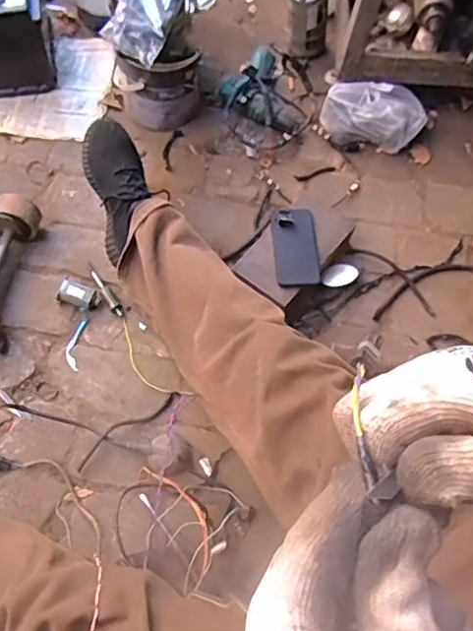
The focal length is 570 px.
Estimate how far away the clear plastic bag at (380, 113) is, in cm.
109.5
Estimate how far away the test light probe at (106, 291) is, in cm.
101.6
